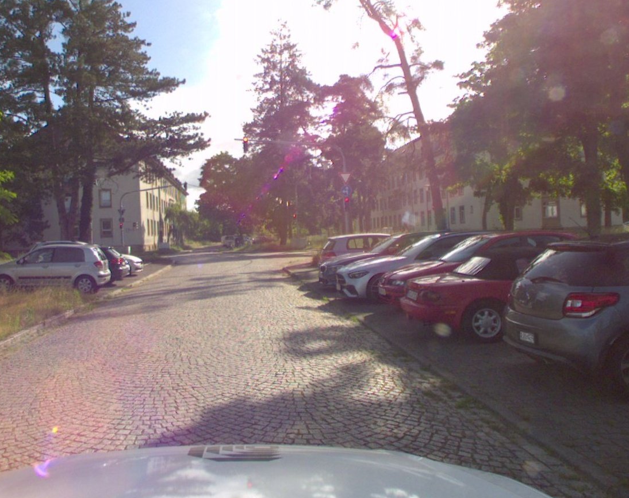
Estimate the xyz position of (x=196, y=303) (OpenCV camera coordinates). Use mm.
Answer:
(-2806, 1251, 12679)

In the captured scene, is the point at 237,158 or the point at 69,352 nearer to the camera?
the point at 69,352

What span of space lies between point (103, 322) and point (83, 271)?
6449 mm

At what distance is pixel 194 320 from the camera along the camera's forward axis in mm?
10009

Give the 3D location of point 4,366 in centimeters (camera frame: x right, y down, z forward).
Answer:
(-412, 155, 688)

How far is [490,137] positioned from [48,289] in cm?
1351

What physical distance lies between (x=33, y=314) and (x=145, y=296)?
4580mm

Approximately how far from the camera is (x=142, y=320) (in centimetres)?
1033

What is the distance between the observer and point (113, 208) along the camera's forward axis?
62822mm

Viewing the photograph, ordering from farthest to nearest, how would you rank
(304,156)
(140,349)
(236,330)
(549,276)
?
(304,156)
(236,330)
(140,349)
(549,276)

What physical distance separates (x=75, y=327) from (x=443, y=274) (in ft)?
21.1

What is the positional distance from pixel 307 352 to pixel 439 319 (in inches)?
75.4

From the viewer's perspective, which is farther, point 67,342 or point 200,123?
point 200,123

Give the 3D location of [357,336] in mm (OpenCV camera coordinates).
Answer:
(591, 1319, 8810)

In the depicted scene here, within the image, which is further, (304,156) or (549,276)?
(304,156)

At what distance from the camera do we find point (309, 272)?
21666mm

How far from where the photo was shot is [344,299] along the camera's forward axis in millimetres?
13532

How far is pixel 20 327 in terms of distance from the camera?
9475 mm

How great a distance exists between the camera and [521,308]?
6.32 m

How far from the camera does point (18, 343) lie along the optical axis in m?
8.59

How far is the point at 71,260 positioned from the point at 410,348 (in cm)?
1187

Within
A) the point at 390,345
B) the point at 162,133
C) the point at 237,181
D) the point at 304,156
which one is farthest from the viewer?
the point at 237,181

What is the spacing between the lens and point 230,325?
956cm
